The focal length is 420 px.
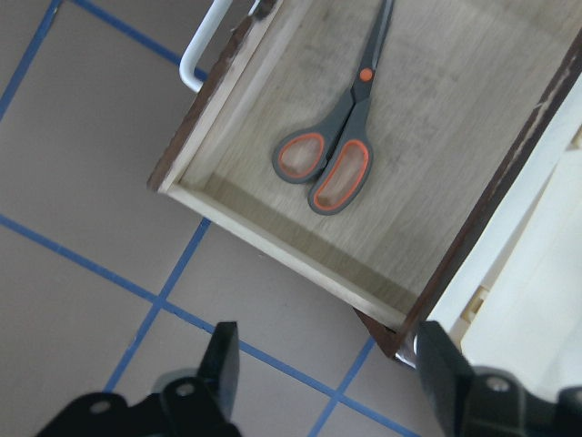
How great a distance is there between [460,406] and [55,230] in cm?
44.7

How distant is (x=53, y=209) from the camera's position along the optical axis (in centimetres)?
44.3

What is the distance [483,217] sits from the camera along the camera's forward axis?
0.904 ft

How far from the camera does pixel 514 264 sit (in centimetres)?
26.0

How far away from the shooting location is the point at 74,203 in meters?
0.444

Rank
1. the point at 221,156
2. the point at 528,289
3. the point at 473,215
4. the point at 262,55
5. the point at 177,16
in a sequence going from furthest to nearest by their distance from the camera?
the point at 177,16, the point at 221,156, the point at 262,55, the point at 473,215, the point at 528,289

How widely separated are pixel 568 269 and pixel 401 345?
0.115m

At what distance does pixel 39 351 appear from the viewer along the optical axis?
45.6cm

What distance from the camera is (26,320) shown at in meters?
0.452

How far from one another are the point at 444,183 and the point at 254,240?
16.4 cm

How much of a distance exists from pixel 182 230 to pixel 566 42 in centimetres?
39.4

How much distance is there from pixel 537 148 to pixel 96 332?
45.1 centimetres

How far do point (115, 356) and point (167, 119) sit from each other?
26.5 centimetres

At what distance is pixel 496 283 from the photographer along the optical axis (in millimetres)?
261

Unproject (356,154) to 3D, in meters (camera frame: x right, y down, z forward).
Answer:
(0.050, -0.051, 0.343)

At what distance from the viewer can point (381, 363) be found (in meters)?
0.493

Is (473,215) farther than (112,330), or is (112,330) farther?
(112,330)

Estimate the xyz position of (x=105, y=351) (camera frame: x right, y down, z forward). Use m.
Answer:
(-0.209, 0.148, 0.462)

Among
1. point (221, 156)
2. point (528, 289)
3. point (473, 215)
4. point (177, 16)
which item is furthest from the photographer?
point (177, 16)

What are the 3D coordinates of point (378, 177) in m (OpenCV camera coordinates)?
(0.069, -0.033, 0.349)

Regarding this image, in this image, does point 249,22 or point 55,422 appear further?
point 249,22

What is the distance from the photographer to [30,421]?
46.2 centimetres

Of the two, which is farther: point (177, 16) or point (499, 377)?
point (177, 16)
